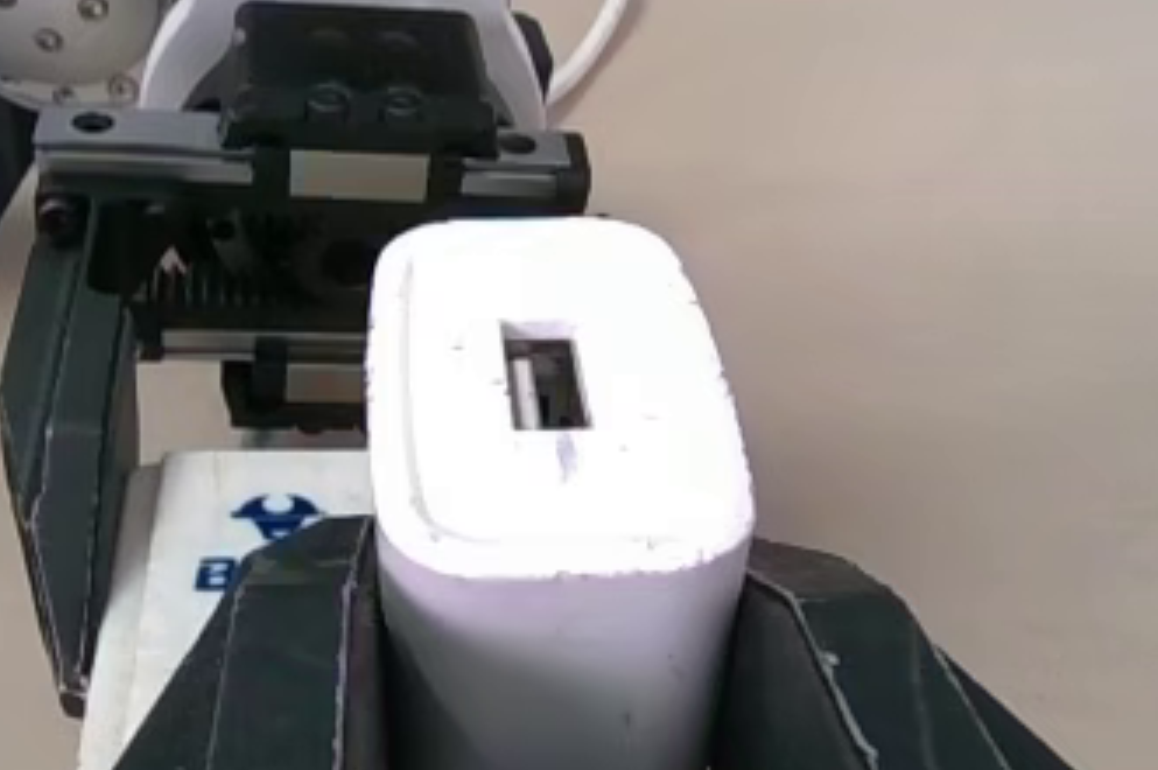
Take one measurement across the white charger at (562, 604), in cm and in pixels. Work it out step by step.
True size ~ 2.1 cm
Opposite edges: (382, 615), (735, 595)
Apparent size = sqrt((735 - 382)**2 + (615 - 595)**2) = 354 px
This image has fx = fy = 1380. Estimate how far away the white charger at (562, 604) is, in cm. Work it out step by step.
Distance from the camera = focal length * true size / apparent size = 1380 * 2.1 / 354 = 8.2 cm
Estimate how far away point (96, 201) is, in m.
0.181
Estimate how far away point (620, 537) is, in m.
0.080
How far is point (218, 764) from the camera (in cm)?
6.7
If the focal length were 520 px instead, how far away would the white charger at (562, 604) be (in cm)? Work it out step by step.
Distance from the camera = focal length * true size / apparent size = 520 * 2.1 / 354 = 3.1 cm
